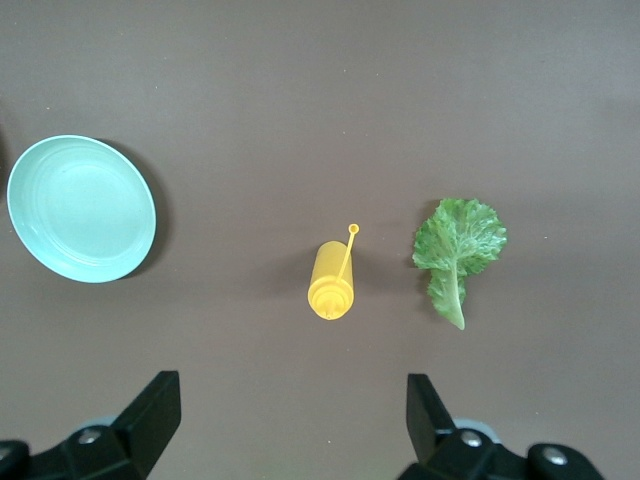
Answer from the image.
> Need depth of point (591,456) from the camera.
approximately 610 millimeters
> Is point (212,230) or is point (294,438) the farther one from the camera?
point (294,438)
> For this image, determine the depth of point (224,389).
approximately 605 millimeters
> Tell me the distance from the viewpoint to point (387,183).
approximately 509 millimeters
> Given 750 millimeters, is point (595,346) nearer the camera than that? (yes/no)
yes
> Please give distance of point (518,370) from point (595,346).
approximately 114 millimeters
